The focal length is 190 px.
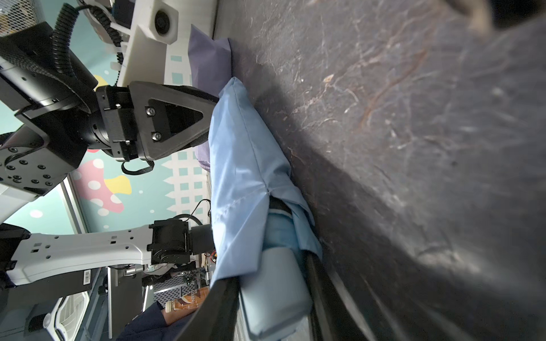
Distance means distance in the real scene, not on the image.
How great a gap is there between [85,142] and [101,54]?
425 millimetres

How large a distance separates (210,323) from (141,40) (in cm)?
21.9

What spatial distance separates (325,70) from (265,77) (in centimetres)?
8.5

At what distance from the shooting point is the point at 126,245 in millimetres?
375

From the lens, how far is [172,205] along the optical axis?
2.463 feet

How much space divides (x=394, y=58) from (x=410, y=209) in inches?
1.92

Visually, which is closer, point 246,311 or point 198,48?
point 246,311

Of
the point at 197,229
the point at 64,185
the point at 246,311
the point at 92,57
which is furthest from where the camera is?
the point at 64,185

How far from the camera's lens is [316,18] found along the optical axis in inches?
4.14

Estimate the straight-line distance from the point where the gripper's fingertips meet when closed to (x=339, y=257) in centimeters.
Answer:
3.6

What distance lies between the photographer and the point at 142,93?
170 millimetres

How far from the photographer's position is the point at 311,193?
0.383ft

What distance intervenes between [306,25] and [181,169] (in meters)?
0.689

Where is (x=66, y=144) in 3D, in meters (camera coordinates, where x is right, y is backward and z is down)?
(-0.228, -0.215, -0.022)

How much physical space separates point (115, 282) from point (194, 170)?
2.003 ft

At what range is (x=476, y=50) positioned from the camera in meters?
0.048

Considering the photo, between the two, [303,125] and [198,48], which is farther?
[198,48]

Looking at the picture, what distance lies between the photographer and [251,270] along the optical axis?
0.249 ft

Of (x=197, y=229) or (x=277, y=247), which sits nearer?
(x=277, y=247)

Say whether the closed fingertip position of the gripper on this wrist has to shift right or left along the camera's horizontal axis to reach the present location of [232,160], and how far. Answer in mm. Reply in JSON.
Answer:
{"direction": "left", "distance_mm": 23}

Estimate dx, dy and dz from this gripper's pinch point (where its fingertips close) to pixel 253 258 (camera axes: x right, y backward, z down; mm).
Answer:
(-7, 17, -15)

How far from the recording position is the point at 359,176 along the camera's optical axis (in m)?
0.083

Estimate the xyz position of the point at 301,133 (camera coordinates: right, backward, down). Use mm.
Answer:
(21, -124, -19)

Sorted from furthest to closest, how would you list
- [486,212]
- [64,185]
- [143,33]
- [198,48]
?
1. [64,185]
2. [198,48]
3. [143,33]
4. [486,212]

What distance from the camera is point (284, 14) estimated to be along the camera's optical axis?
0.447 ft

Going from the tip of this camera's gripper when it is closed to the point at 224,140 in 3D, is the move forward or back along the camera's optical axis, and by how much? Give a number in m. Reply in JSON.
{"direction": "forward", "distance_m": 0.038}

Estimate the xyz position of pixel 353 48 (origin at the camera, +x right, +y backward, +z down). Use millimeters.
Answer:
(37, -83, -47)
